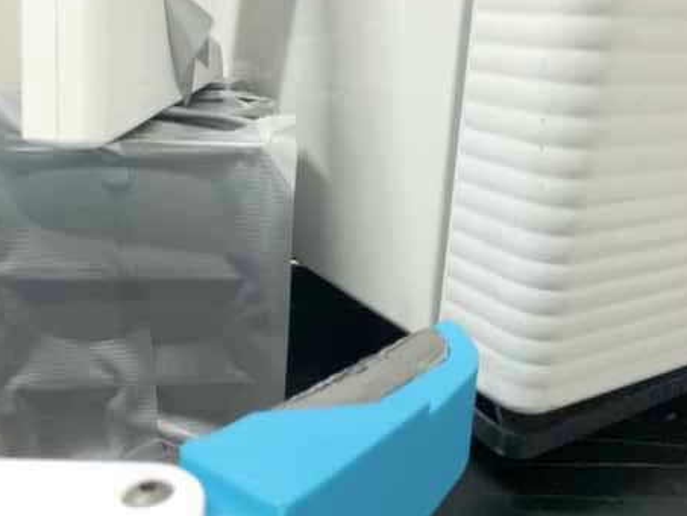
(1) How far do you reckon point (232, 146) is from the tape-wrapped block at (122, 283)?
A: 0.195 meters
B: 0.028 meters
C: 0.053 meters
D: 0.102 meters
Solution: C
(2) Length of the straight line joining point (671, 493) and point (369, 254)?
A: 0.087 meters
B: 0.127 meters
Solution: B
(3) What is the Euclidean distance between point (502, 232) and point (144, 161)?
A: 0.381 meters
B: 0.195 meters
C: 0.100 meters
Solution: C
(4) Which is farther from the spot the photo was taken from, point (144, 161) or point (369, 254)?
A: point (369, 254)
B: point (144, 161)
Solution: A
